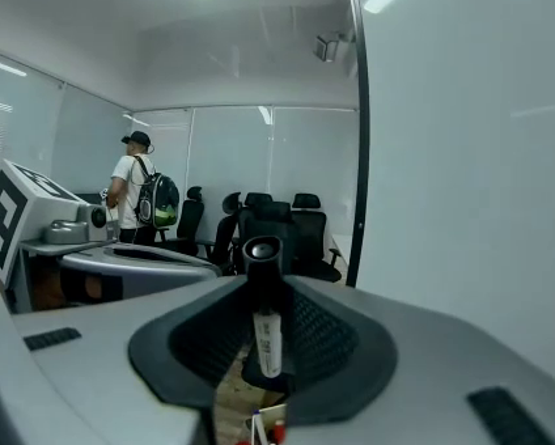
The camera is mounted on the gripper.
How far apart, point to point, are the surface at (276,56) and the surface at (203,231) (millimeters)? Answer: About 2515 mm, straight-line.
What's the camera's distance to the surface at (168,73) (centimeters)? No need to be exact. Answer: The camera is 212 cm from the surface at (168,73).
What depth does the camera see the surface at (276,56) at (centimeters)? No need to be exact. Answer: The depth is 201 cm.
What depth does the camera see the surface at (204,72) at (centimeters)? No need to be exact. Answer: Its depth is about 210 cm.
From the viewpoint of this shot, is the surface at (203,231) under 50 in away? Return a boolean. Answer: False
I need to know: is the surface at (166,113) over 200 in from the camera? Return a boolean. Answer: False
